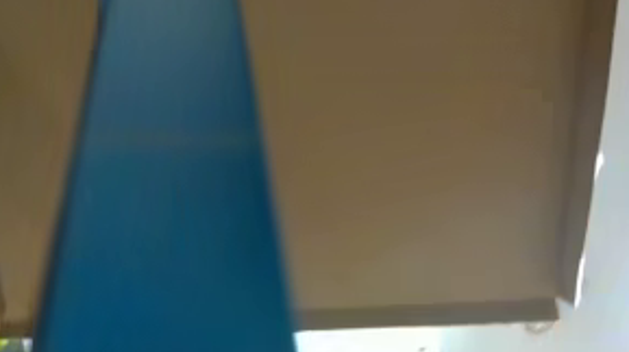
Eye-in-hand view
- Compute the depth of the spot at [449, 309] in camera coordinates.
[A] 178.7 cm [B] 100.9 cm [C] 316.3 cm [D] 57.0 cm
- B
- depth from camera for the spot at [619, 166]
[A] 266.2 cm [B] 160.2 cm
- A
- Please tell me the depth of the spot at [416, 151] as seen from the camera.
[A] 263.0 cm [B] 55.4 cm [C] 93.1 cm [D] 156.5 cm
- C
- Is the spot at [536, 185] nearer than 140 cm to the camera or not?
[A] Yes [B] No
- A
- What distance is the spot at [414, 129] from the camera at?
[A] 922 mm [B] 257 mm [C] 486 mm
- A
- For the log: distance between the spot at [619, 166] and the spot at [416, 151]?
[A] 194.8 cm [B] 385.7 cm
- A
